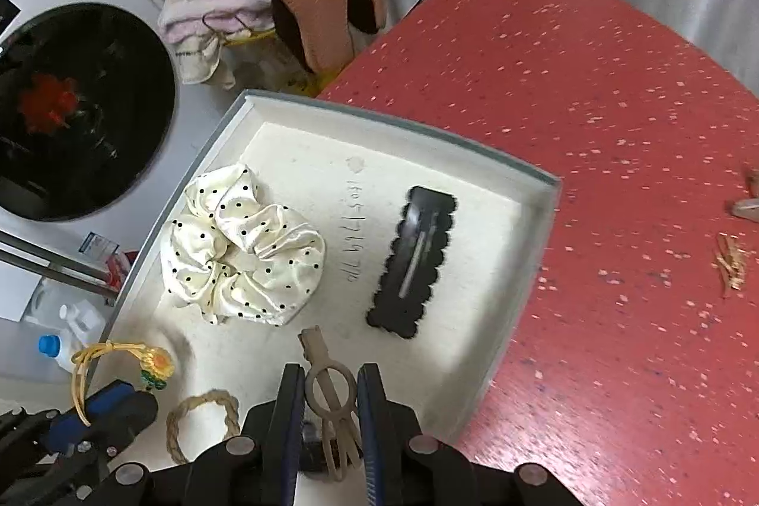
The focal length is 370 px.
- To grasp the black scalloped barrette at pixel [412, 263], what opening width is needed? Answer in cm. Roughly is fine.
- roughly 3 cm
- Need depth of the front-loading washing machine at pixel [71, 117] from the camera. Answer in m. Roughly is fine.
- roughly 0.56 m
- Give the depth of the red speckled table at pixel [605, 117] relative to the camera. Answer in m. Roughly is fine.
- roughly 0.18 m
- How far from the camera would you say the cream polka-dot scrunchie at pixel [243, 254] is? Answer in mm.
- roughly 209 mm
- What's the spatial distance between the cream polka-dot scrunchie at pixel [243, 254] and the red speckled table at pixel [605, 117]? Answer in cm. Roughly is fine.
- roughly 26 cm
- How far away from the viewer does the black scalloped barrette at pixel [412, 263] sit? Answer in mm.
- roughly 189 mm
